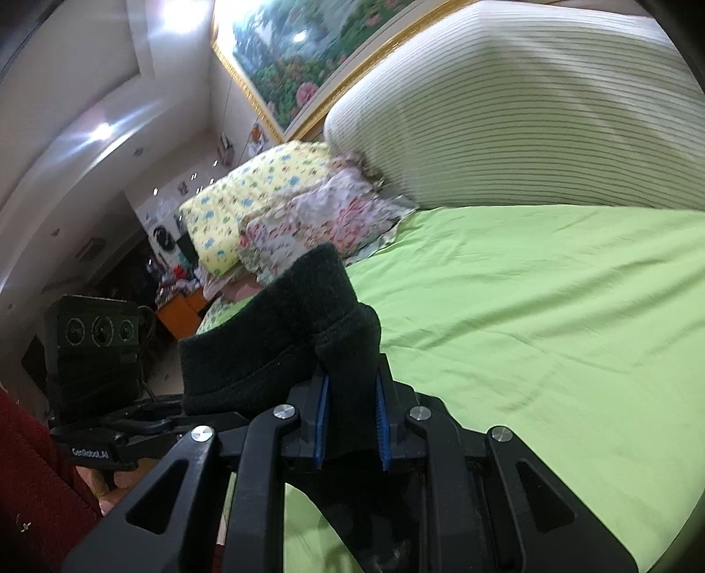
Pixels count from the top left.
Estimate the real-world distance between the flowery quilt located at column 317, row 216 and the spot at pixel column 300, row 323. Use millimeters. -> 590
Estimate the real-world distance between the sheet located at column 550, row 331 and the spot at pixel column 467, row 318. Use millimeters. -> 110
Estimate the real-world distance between the spot at pixel column 143, row 241 and the spot at pixel column 518, row 88. Use millimeters. -> 4651
Estimate the real-world distance between the spot at pixel column 457, row 332 and the spot at pixel column 224, row 76. Use millimeters. -> 2036
Depth to the spot at pixel column 518, row 88, please. Use millimeters. -> 238
